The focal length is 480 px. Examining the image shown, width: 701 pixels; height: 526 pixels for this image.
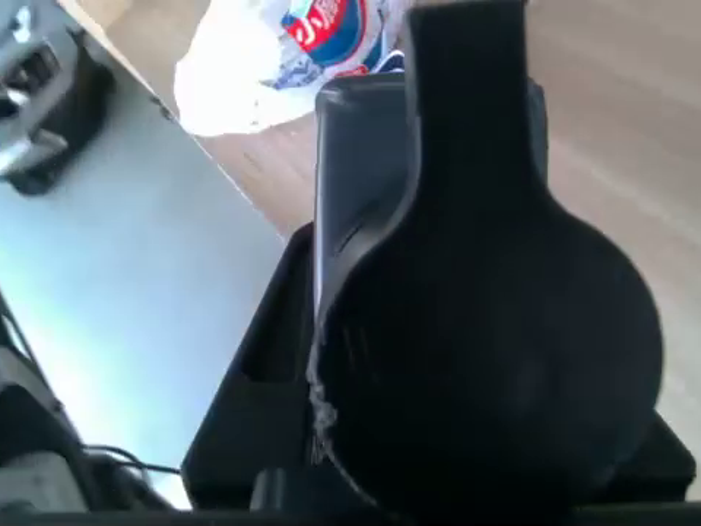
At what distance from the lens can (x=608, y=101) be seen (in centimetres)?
46.0

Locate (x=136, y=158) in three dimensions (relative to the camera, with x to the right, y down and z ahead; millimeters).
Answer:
(-787, -386, 1768)

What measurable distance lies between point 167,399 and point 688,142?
1.33 metres

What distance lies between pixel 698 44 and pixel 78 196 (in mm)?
1902

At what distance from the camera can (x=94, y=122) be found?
1820mm

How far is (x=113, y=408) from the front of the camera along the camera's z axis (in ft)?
4.56

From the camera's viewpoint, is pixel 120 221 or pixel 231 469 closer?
pixel 231 469

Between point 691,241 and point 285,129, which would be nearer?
point 691,241

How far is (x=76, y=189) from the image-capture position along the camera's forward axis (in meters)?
1.81

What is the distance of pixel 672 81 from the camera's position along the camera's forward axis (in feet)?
1.47

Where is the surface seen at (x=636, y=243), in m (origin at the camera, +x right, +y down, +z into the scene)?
(0.243, -0.017, 0.401)

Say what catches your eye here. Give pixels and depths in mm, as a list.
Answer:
- bag (286,60): 557 mm

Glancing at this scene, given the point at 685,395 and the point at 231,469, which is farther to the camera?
the point at 685,395

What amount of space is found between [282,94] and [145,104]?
155.8cm

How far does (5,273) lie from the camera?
175.5cm

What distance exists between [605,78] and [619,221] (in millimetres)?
161

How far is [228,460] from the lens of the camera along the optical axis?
0.07 metres

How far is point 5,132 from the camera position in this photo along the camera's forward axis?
171.1cm
